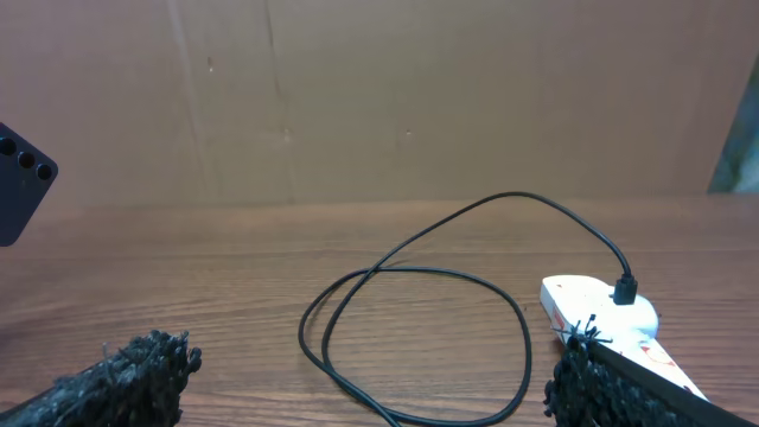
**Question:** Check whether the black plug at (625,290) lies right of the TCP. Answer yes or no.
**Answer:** yes

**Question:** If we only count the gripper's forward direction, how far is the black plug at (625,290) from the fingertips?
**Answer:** 166 mm or so.

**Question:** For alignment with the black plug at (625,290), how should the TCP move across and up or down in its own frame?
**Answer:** It's 186 mm right and 102 mm down.

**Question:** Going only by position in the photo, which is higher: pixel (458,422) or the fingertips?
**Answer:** In the photo, the fingertips appear higher than pixel (458,422).

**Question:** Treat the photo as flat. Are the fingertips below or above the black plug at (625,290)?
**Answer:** In the photo, the fingertips are below the black plug at (625,290).

